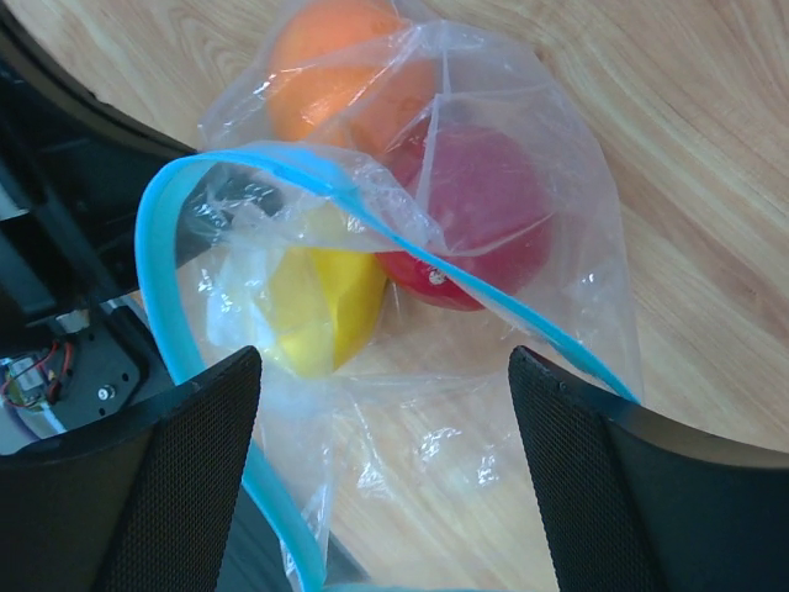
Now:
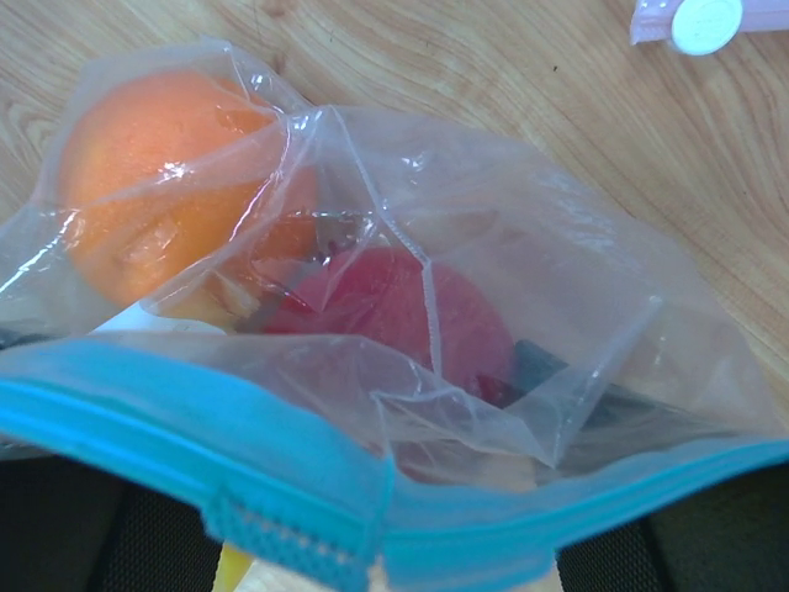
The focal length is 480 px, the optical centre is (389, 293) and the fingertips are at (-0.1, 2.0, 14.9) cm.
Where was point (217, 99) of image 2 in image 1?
[373, 12]
